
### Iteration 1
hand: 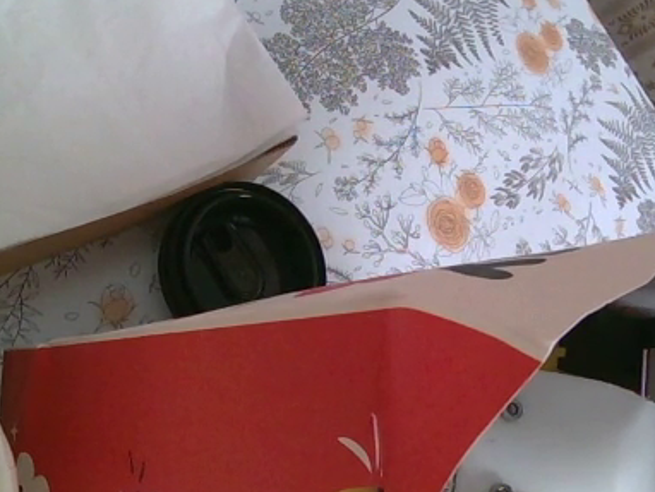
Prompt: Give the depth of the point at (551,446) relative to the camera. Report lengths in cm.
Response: 15.4 cm


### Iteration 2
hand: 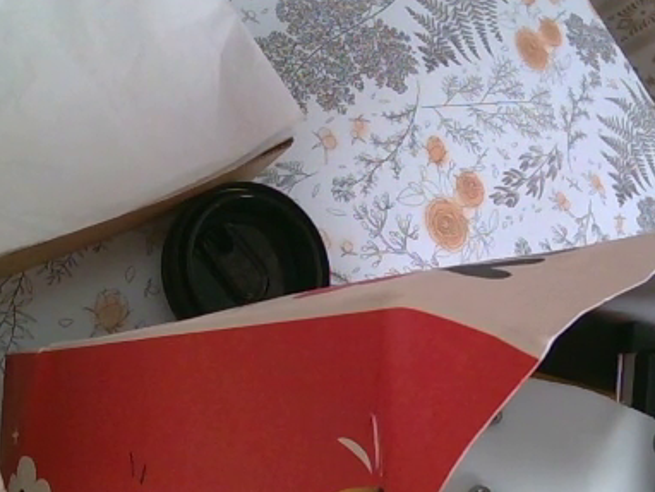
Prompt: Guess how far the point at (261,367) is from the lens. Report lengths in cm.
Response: 12.0 cm

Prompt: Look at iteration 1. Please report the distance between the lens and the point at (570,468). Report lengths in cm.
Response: 15.2 cm


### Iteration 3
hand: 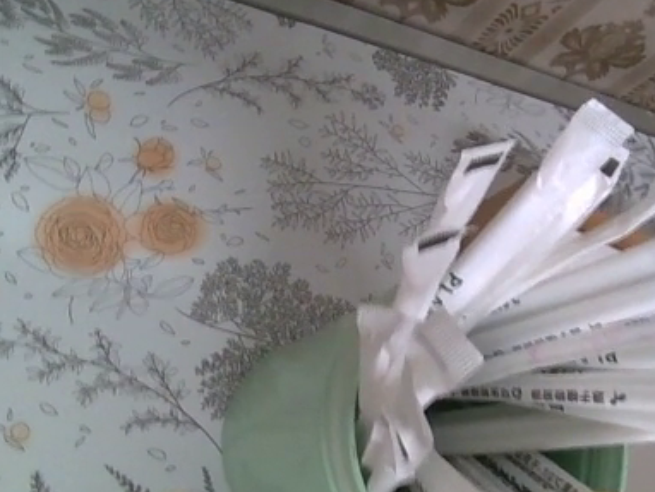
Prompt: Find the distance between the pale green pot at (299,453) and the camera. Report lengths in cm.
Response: 22.1 cm

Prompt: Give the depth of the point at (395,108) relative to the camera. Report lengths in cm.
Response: 41.9 cm


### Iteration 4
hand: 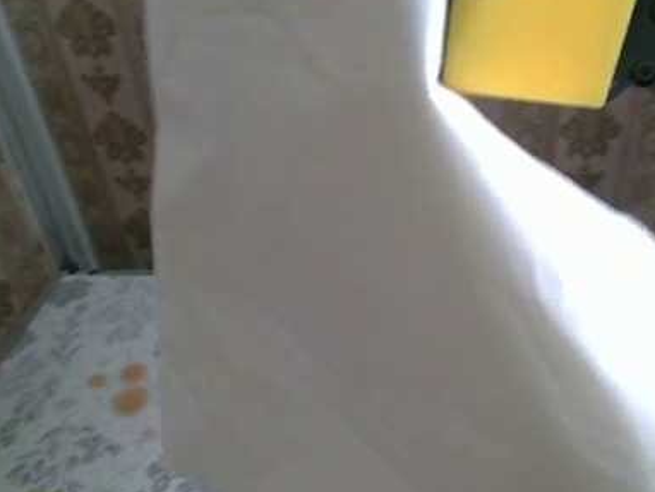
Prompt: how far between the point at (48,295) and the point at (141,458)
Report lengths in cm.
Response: 32.1 cm


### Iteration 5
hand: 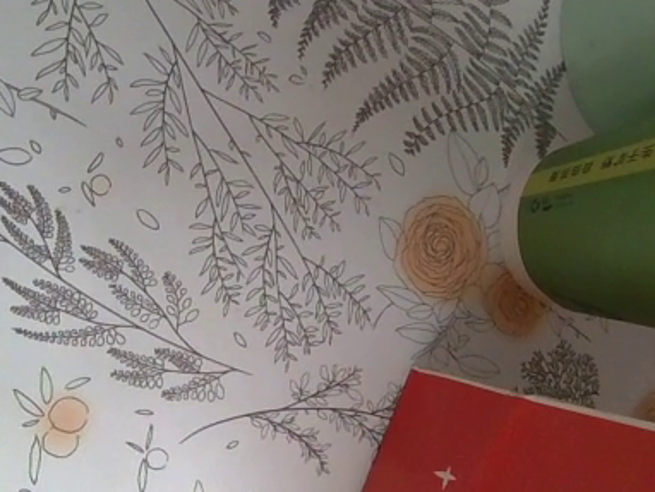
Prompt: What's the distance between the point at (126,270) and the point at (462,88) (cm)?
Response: 14.1 cm

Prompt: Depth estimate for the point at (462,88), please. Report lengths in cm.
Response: 25.7 cm

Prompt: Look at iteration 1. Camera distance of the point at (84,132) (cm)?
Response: 31.3 cm

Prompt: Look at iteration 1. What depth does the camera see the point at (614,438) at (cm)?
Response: 15.6 cm


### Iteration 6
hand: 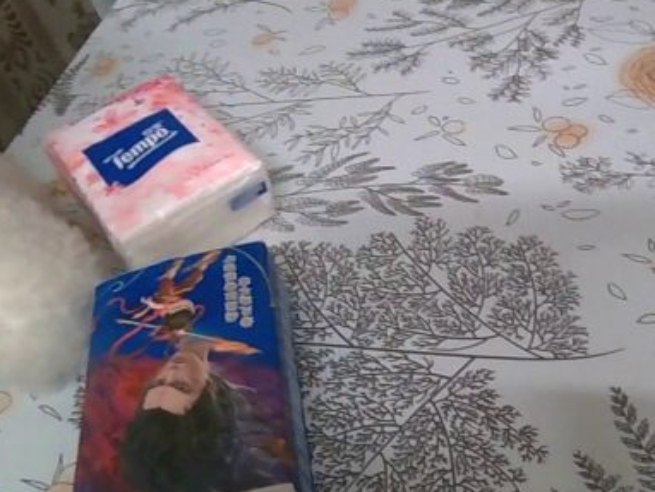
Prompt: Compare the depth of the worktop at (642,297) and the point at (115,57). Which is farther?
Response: the point at (115,57)

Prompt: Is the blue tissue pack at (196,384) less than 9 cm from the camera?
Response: no

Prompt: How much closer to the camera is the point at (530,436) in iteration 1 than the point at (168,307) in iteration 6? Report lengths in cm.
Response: 2.5 cm

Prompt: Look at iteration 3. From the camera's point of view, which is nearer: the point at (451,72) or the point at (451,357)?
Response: the point at (451,357)

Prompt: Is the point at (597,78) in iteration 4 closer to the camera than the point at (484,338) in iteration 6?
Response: yes

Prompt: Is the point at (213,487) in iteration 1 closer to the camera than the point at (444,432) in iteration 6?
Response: yes

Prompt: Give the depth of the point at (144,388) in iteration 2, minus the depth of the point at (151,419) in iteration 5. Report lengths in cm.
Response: -4.1 cm

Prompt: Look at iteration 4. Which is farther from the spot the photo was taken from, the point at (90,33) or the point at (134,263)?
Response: the point at (134,263)

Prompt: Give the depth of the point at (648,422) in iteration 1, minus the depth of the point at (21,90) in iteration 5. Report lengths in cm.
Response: -3.3 cm

